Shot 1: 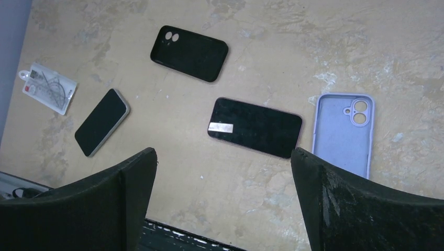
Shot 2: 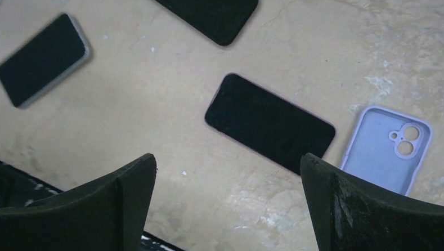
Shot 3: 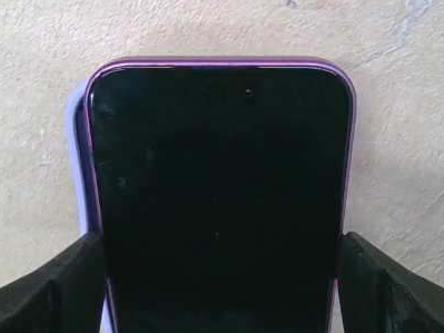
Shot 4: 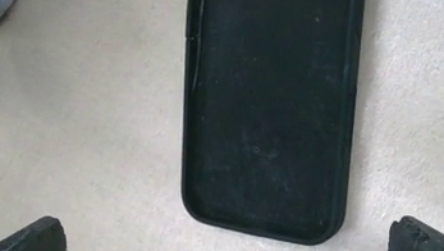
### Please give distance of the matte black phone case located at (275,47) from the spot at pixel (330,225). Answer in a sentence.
The direct distance between the matte black phone case located at (275,47) and the spot at pixel (330,225) works out to 7.7 cm.

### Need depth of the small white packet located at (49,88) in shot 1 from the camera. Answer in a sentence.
The estimated depth of the small white packet located at (49,88) in shot 1 from the camera is 53.8 cm.

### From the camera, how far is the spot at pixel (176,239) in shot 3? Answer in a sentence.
Seen from the camera, the spot at pixel (176,239) in shot 3 lies at a depth of 14.3 cm.

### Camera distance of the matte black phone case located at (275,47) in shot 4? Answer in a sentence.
In camera coordinates, the matte black phone case located at (275,47) in shot 4 has a depth of 23.6 cm.

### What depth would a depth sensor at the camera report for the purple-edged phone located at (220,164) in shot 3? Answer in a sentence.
Along the camera's viewing axis, the purple-edged phone located at (220,164) in shot 3 is 13.4 cm out.

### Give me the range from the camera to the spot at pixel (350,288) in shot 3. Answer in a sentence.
The spot at pixel (350,288) in shot 3 has a depth from the camera of 12.8 cm.

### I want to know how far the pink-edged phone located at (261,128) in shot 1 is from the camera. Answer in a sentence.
The pink-edged phone located at (261,128) in shot 1 is at a depth of 35.7 cm.

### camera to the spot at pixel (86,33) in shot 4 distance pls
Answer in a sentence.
The estimated depth of the spot at pixel (86,33) in shot 4 from the camera is 29.1 cm.

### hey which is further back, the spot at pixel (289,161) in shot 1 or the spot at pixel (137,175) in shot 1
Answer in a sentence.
Between the spot at pixel (289,161) in shot 1 and the spot at pixel (137,175) in shot 1, the greater distance from the camera belongs to the spot at pixel (289,161) in shot 1.

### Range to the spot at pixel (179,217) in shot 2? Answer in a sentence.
The distance between the lens and the spot at pixel (179,217) in shot 2 is 31.7 cm.

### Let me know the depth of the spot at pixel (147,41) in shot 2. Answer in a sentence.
From where the picture was taken, the spot at pixel (147,41) in shot 2 is about 32.2 cm away.

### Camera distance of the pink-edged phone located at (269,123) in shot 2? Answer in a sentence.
From the lens, the pink-edged phone located at (269,123) in shot 2 is about 28.6 cm away.

